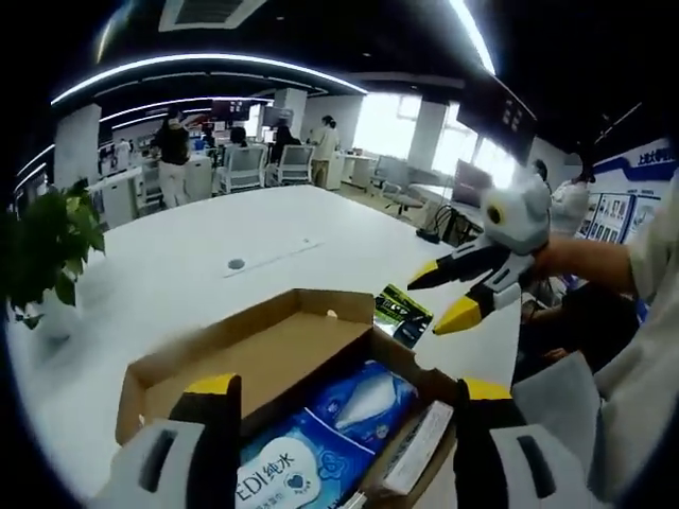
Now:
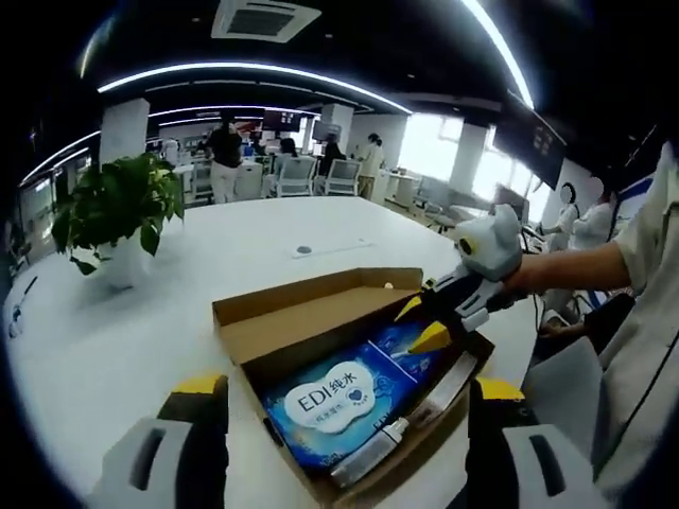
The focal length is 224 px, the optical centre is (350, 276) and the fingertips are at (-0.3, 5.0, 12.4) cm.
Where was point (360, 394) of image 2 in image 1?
[301, 480]
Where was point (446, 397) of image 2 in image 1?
[408, 479]
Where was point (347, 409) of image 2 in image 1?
[288, 499]
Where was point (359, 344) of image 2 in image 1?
[293, 414]
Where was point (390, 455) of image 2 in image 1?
out of view
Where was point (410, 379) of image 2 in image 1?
[363, 451]
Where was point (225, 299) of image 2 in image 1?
[141, 358]
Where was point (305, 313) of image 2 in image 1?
[235, 360]
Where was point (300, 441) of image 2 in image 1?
out of view
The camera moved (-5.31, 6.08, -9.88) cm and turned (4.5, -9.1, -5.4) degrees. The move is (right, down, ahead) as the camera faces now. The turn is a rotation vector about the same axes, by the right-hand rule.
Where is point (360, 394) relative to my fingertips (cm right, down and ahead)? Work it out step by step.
Same point in image 1: (301, 480)
Lens distortion: too large to triangulate
Depth ~ 22.8 cm
Right of the camera ~ 1.1 cm
Down from the camera ~ 13.3 cm
From the fingertips = (right, down, depth) - fingertips = (1.1, 13.3, 22.8) - (-0.3, 5.0, 12.4) = (1.4, 8.3, 10.4) cm
Between the fingers? no
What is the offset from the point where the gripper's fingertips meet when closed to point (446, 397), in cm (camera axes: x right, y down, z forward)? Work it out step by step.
Same point in image 1: (408, 479)
Lens distortion: too large to triangulate
Depth ~ 21.3 cm
Right of the camera ~ 11.0 cm
Down from the camera ~ 13.8 cm
From the fingertips = (right, down, depth) - fingertips = (11.0, 13.8, 21.3) - (-0.3, 5.0, 12.4) = (11.3, 8.8, 8.9) cm
Between the fingers? no
